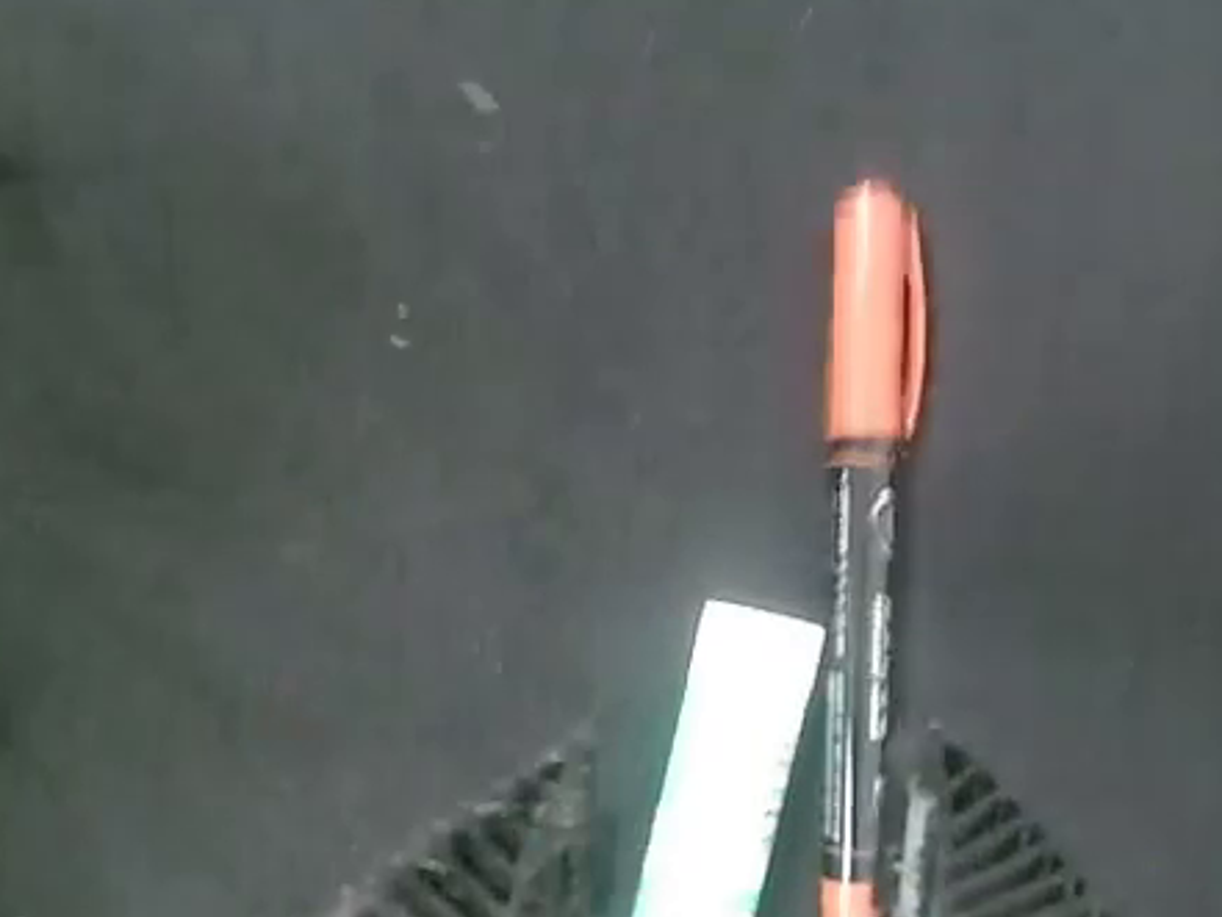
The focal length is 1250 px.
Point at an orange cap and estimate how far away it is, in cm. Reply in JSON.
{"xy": [879, 281], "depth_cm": 21.4}
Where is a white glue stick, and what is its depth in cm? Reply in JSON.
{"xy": [752, 677], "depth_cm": 20.5}
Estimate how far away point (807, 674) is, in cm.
21.1
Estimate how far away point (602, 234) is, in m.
0.215
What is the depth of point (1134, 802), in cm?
22.5
